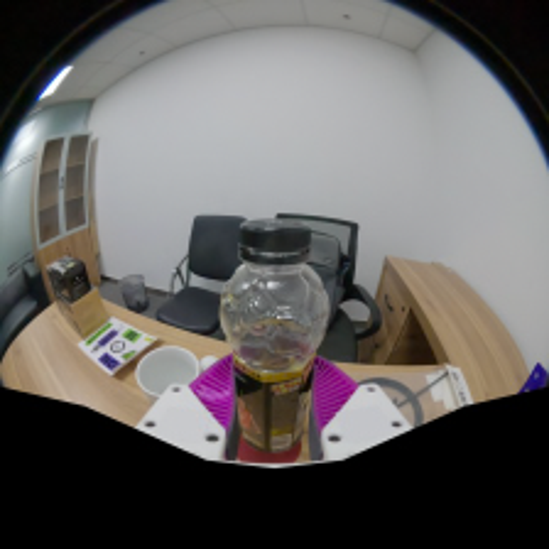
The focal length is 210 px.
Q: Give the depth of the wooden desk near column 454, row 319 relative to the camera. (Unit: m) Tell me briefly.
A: It's 0.48 m away.
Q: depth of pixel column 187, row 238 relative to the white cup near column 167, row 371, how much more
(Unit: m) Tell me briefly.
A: The gap is 1.32 m.
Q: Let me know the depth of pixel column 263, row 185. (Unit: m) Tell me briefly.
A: About 1.32 m.
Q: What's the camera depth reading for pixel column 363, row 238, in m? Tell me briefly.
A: Pixel column 363, row 238 sits about 1.31 m away.
